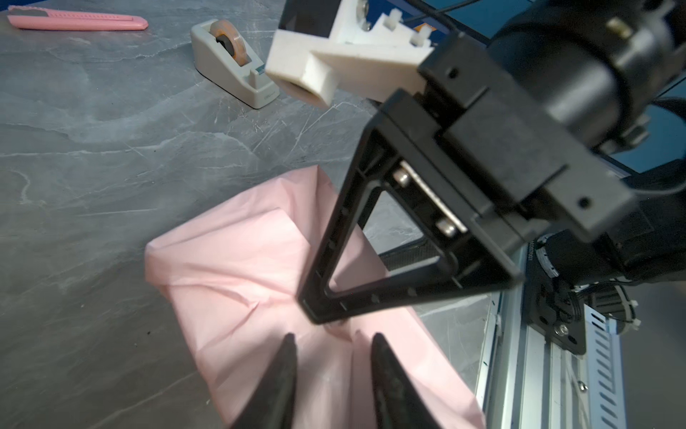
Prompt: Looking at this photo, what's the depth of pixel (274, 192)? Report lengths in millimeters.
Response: 131 millimeters.

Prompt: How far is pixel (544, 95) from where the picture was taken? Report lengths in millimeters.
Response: 79 millimeters.

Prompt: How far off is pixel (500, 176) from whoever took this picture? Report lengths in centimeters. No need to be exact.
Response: 7 centimeters.

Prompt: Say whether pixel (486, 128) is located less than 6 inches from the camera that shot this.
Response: Yes.

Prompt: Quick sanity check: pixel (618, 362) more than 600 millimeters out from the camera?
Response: No.

